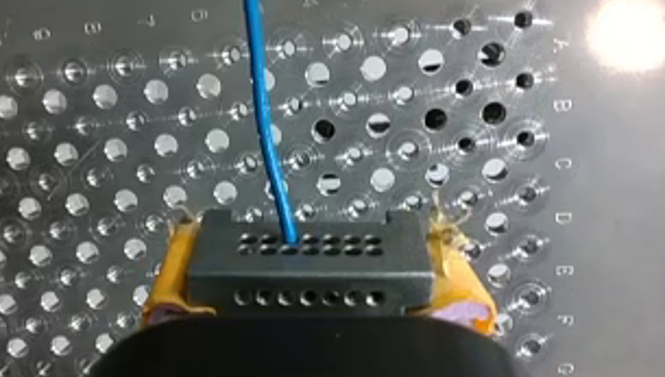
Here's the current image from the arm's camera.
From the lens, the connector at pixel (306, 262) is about 0.110 metres away.
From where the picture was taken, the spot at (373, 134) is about 0.247 metres away.
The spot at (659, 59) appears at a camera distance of 0.239 metres.
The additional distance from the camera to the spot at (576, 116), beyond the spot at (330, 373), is 0.169 metres.
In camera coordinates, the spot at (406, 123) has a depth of 0.245 metres.
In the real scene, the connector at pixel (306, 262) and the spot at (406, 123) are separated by 0.144 metres, point to point.
